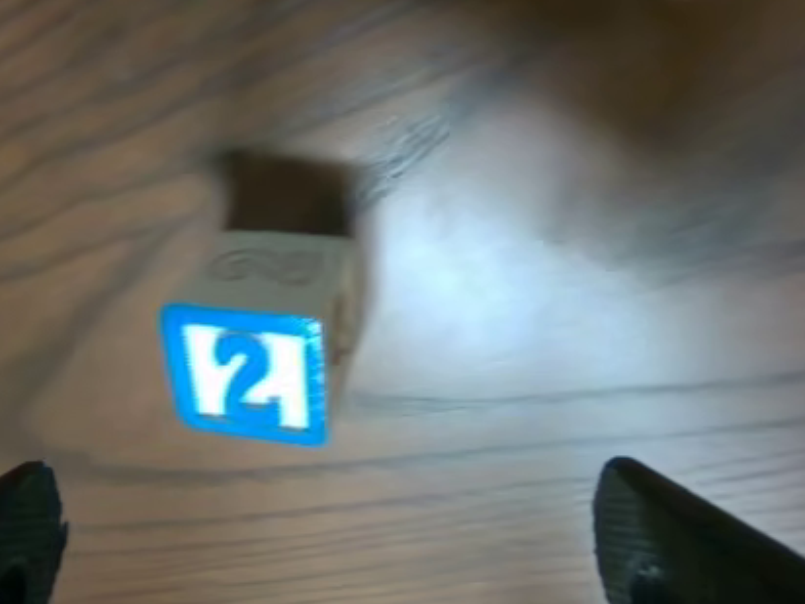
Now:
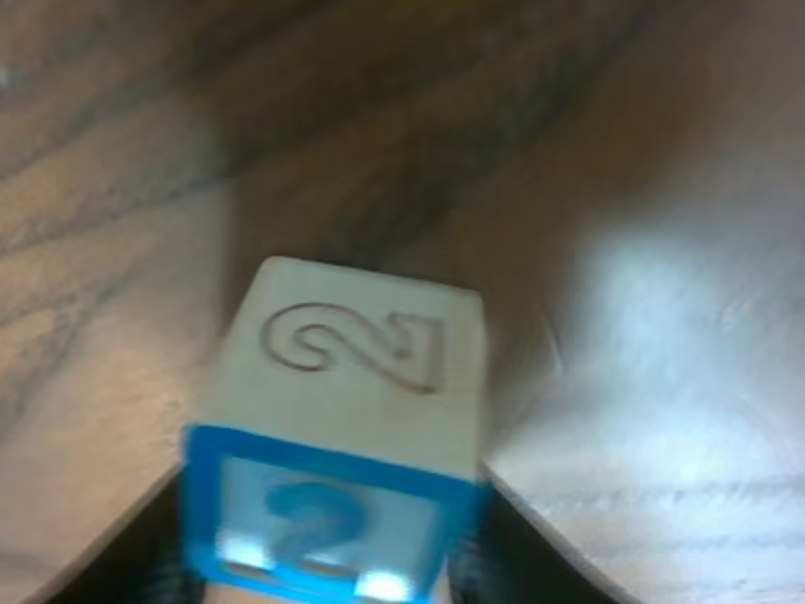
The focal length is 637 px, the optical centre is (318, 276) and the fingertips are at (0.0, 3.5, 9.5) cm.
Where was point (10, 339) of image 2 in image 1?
[94, 262]
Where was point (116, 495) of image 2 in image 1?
[154, 398]
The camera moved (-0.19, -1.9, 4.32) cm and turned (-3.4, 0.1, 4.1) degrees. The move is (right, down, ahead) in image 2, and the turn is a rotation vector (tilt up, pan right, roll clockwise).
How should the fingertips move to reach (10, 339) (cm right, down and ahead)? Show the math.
Match in image 1: (94, 262)
Lens distortion: small
Corrected for the turn = (94, 262) rotated by (3.4, -0.1, -4.1) degrees = (90, 240)
Shift in y = 240 - 339 = -99 px
Pixels from centre = 240 - 276 = -36 px
Depth = (focal length * move down - pixels from centre * move ahead) / shift = (637 * (-1.9) - (-36) * 4.32) / (-99) = (-1210.3 - (-155.52)) / (-99) = -1054.78 / (-99) = 10.7 cm
Right of the camera = (x - centre x) * depth / focal length = (10 - 318) * 10.7 / 637 = -5.2 cm
Down from the camera = (y - centre y) * depth / focal length = (339 - 276) * 10.7 / 637 = 1.1 cm
From the fingertips = (right, down, depth) - fingertips = (-5.2, 1.1, 10.7) - (0.0, 3.5, 9.5) = (-5.2, -2.4, 1.2) cm
Between the fingers? no
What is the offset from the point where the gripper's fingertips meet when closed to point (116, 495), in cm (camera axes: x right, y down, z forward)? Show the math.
Match in image 1: (154, 398)
Lens distortion: small
Corrected for the turn = (154, 398) rotated by (3.4, -0.1, -4.1) degrees = (162, 371)
Shift in y = 371 - 495 = -124 px
Pixels from centre = 371 - 276 = 95 px
Depth = (focal length * move down - pixels from centre * move ahead) / shift = (637 * (-1.9) - 95 * 4.32) / (-124) = (-1210.3 - 410.4) / (-124) = -1620.7 / (-124) = 13.1 cm
Right of the camera = (x - centre x) * depth / focal length = (116 - 318) * 13.1 / 637 = -4.2 cm
Down from the camera = (y - centre y) * depth / focal length = (495 - 276) * 13.1 / 637 = 4.5 cm
From the fingertips = (right, down, depth) - fingertips = (-4.2, 4.5, 13.1) - (0.0, 3.5, 9.5) = (-4.2, 1.0, 3.6) cm
Between the fingers? no
